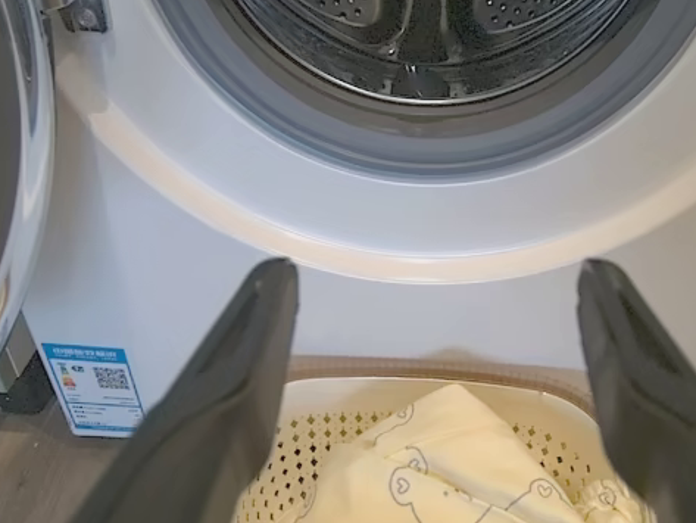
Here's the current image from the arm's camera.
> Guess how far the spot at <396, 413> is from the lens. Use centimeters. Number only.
58.2
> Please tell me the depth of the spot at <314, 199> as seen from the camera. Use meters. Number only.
0.503
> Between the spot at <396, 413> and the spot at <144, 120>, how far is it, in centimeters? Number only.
28.8
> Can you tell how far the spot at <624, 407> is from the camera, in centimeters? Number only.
8.2
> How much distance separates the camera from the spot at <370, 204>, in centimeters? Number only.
49.8
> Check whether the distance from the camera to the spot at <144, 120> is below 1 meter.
Yes
